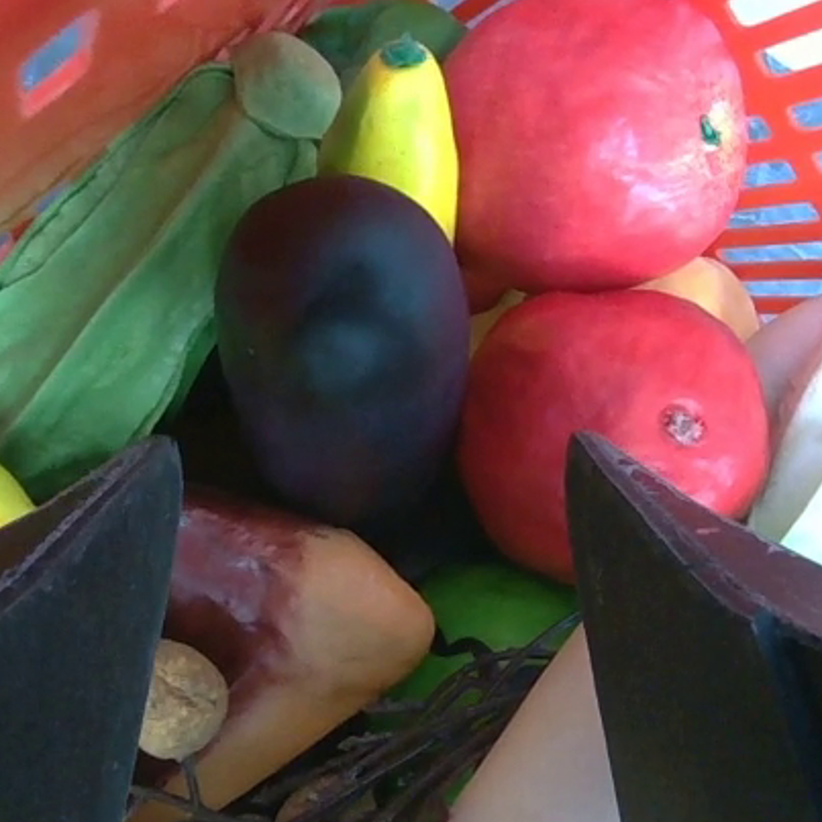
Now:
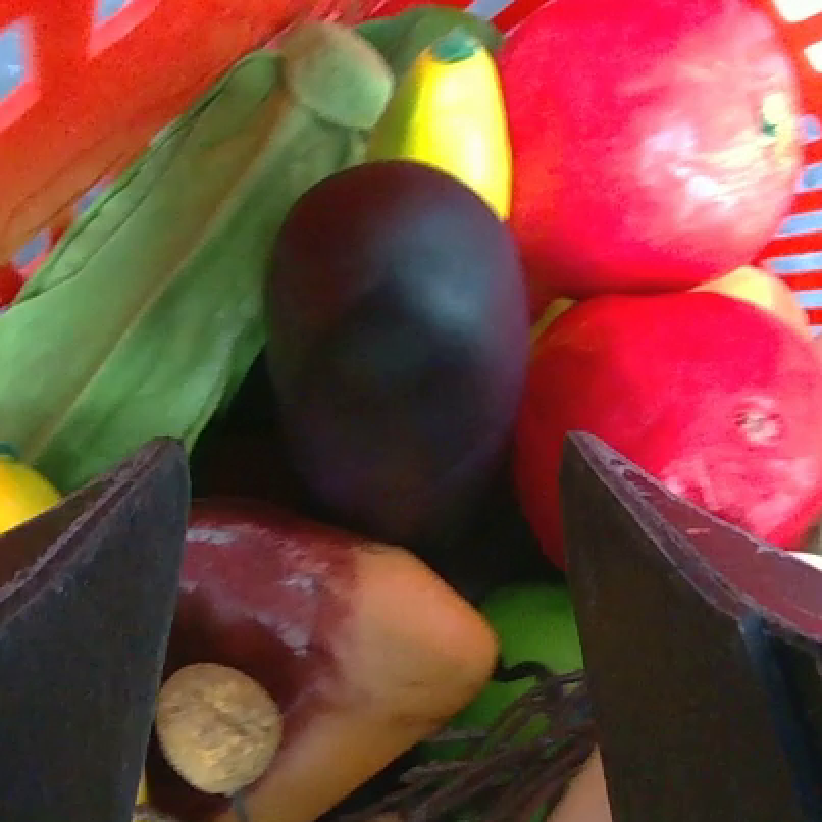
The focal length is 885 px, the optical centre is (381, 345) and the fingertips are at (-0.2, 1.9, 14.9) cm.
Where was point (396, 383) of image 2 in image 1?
[343, 382]
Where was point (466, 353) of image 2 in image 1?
[405, 360]
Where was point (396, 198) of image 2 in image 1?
[342, 214]
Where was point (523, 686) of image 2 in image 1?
[459, 661]
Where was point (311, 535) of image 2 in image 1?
[260, 520]
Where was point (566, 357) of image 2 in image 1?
[509, 356]
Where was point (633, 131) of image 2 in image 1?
[579, 138]
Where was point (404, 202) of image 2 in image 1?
[349, 218]
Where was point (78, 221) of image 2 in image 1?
[37, 221]
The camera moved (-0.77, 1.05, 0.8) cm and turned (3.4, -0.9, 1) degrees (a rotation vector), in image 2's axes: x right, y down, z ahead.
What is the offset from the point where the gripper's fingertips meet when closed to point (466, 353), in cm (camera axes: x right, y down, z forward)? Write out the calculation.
Same point in image 1: (405, 360)
Lens distortion: small
Corrected for the turn = (405, 360) rotated by (-3.4, 0.9, -1) degrees = (420, 412)
Disparity in y = 412 − 353 = 59 px
Pixels from centre = 412 − 345 = 67 px
Depth = (focal length × move down − pixels from centre × move ahead) / disparity = (885 × 1.05 − 67 × 0.8) / 59 = (929.25 − 53.6) / 59 = 875.65 / 59 = 14.8 cm
Right of the camera = (x − centre x) × depth / focal length = (466 − 381) × 14.8 / 885 = 1.4 cm
Down from the camera = (y − centre y) × depth / focal length = (353 − 345) × 14.8 / 885 = 0.1 cm
Offset = (right, down, depth) − fingertips = (1.4, 0.1, 14.8) − (-0.2, 1.9, 14.9) = (1.6, -1.8, -0.1) cm
Between the fingers? maybe
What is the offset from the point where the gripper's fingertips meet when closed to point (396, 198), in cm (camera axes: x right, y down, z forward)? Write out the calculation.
Same point in image 1: (342, 214)
Lens distortion: small
Corrected for the turn = (342, 214) rotated by (-3.4, 0.9, -1) degrees = (354, 268)
Disparity in y = 268 − 198 = 70 px
Pixels from centre = 268 − 345 = -77 px
Depth = (focal length × move down − pixels from centre × move ahead) / disparity = (885 × 1.05 − (-77) × 0.8) / 70 = (929.25 − (-61.6)) / 70 = 990.85 / 70 = 14.2 cm
Right of the camera = (x − centre x) × depth / focal length = (396 − 381) × 14.2 / 885 = 0.2 cm
Down from the camera = (y − centre y) × depth / focal length = (198 − 345) × 14.2 / 885 = -2.4 cm
Offset = (right, down, depth) − fingertips = (0.2, -2.4, 14.2) − (-0.2, 1.9, 14.9) = (0.4, -4.3, -0.7) cm
Between the fingers? no
